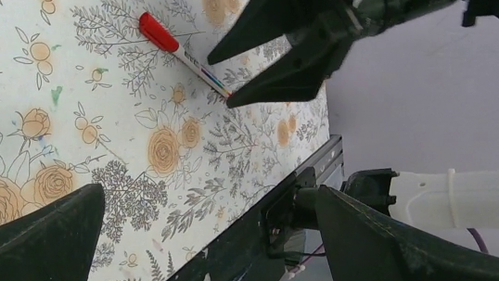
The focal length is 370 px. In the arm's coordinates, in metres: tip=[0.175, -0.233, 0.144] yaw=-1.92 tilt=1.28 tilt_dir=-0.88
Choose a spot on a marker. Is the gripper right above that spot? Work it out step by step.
Marker: pixel (149, 26)
Where the gripper would land: (32, 190)
Error right in the picture ≈ 0.082 m
Error up in the picture ≈ 0.128 m
Picture right, in the arm's axes = (cos(yaw), sin(yaw)) = (cos(-1.92), sin(-1.92)) = (-0.342, -0.940)
Picture up, in the arm's axes = (-sin(yaw), cos(yaw)) = (0.940, -0.342)
Move = error right × picture right + error up × picture up = 0.082 × (-0.342, -0.940) + 0.128 × (0.940, -0.342) = (0.092, -0.121) m
Goal = tip + move = (0.175, -0.233) + (0.092, -0.121) = (0.267, -0.354) m
Distance to move = √(0.092² + (-0.121)²) = 0.152 m
Lined up (within 0.02 m)? 0.152 ≥ 0.02, so no
